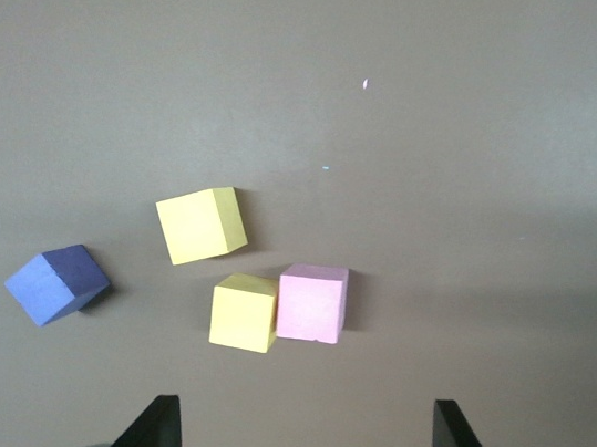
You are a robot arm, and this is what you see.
To place the blue block near x=61, y=279 at the pink cube near x=312, y=290, which direction across the image would it travel, left or right?
[A] left [B] right
Answer: [B] right
Toward the yellow cube near x=202, y=221: must the blue block near x=61, y=279 shift left or right in the frame?
[A] left [B] right
Answer: [B] right
Which way does the yellow cube near x=202, y=221 have to go in the picture to reach the pink cube near x=312, y=290? Up or down?
[A] up [B] down
Answer: [B] down
At a 0.1 m opening, is the yellow cube near x=202, y=221 too wide for the gripper fingers?
[A] No [B] Yes
Answer: [A] No
